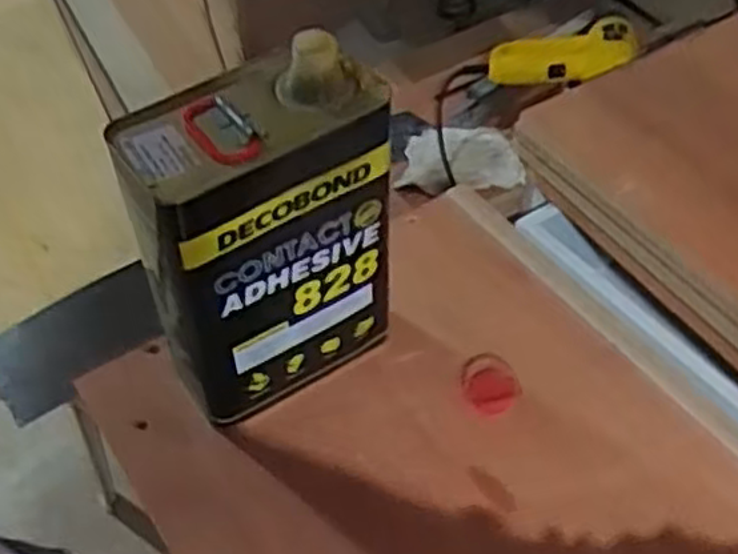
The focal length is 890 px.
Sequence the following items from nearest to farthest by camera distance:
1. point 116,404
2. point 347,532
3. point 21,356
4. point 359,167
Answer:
1. point 359,167
2. point 347,532
3. point 116,404
4. point 21,356

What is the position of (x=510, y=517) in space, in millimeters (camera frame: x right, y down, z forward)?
(100, 170, 629)

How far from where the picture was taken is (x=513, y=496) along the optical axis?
638 millimetres

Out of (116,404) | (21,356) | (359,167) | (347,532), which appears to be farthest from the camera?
(21,356)

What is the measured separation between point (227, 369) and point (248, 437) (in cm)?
7.2

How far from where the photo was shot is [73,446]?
5.397 ft

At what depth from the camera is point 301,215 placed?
1.846 feet

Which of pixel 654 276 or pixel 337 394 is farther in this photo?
pixel 654 276

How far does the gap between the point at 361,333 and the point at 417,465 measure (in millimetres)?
109

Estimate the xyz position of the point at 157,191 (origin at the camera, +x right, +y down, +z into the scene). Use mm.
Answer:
(-117, -48, 494)

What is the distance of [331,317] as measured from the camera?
0.654m

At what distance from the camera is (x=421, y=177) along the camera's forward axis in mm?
1212

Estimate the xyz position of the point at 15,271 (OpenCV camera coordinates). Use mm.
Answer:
(-734, -13, 1832)

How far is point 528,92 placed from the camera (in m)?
1.270

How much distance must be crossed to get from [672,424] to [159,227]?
41.6 cm

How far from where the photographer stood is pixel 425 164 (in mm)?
1225

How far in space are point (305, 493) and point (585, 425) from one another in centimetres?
21.7

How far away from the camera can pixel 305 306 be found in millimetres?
627

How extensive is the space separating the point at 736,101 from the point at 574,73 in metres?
0.226

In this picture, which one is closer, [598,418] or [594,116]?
[598,418]

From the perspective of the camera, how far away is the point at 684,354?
1.004 meters

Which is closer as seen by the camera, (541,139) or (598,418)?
(598,418)

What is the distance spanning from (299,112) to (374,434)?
10.11 inches
